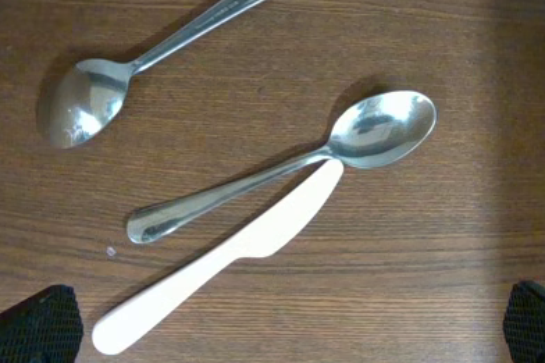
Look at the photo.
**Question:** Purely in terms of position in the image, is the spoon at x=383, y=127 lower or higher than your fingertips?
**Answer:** Higher.

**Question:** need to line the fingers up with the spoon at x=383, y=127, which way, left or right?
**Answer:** Right.

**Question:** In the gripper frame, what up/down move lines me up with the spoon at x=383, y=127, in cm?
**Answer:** 3.8 cm down.

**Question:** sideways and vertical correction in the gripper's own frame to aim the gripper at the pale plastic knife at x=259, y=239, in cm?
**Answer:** 2.2 cm left / 9.5 cm down.

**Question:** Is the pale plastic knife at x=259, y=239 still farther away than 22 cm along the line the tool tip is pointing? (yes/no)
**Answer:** No.

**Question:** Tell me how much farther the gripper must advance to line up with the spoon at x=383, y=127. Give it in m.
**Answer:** 0.185 m.

